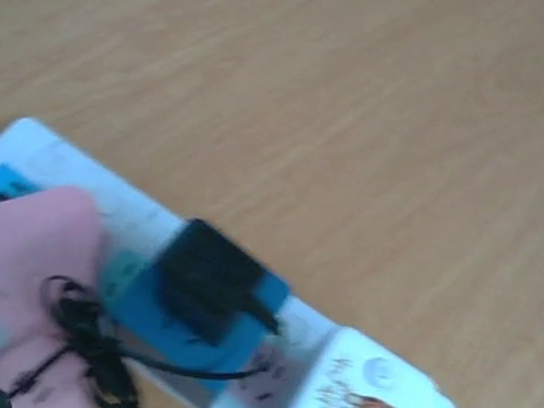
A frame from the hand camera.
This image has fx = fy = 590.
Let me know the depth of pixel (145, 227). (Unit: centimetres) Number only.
33.0
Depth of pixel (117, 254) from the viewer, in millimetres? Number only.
320
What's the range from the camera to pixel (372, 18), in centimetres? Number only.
49.1
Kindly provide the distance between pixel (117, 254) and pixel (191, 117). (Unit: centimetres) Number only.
12.6
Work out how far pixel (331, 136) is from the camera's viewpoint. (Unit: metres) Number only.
0.426
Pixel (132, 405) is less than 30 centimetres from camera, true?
Yes
